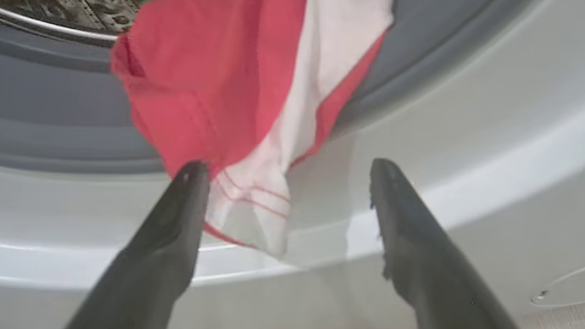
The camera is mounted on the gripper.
measured depth of the point at <168, 108> ... 13.8 cm
more remote of the limp red-and-white cloth @ <254, 58> and the point at <473, 143> ... The point at <473, 143>
distance from camera to the point at <2, 124> ... 16.8 cm
